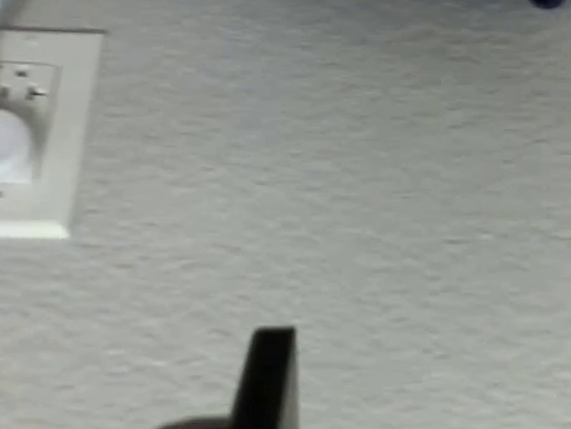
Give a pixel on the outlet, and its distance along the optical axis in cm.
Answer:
(26,89), 43.9 cm

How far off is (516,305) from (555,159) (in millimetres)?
78

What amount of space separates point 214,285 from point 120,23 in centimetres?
16.1

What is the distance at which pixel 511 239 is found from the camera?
0.380 meters

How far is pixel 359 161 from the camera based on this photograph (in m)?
0.408

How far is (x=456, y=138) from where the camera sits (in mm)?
412

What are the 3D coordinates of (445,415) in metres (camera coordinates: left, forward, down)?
(-0.060, 0.338, 0.076)

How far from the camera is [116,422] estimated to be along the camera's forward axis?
0.348m

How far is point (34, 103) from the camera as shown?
0.435 meters

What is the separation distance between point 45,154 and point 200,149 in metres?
0.068

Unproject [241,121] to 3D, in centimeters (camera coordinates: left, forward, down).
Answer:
(1.9, 42.6, -4.2)

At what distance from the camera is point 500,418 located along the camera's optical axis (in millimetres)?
336

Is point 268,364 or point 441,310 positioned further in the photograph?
point 441,310

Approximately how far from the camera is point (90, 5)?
1.557ft

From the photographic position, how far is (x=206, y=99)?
1.424 feet

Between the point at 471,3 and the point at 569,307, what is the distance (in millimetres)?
177

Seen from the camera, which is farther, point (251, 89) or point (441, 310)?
point (251, 89)

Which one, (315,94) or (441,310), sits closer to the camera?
(441,310)
